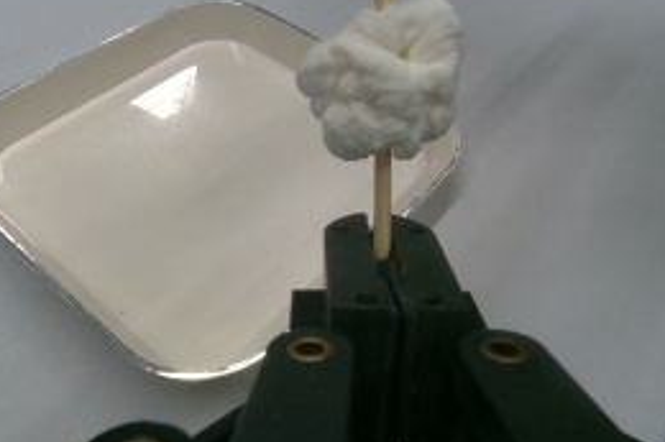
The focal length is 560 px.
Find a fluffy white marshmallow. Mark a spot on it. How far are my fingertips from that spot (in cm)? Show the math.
Where the fingertips would meet: pixel (367, 262), depth ~ 11.2 cm
Fluffy white marshmallow: pixel (379, 72), depth ~ 8.5 cm
Forward = object depth - fingertip depth = 8.5 - 11.2 = -2.7 cm
Right of the fingertips ~ -0.1 cm
Down from the fingertips ~ -3.1 cm
Total distance = sqrt(forward**2 + right**2 + down**2) = sqrt((-2.7)**2 + (-0.1)**2 + (-3.1)**2) = 4.1 cm
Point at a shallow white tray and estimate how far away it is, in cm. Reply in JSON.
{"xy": [147, 167], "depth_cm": 21.4}
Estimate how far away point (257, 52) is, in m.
0.26
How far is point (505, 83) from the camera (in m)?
0.26
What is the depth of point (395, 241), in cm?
9.9
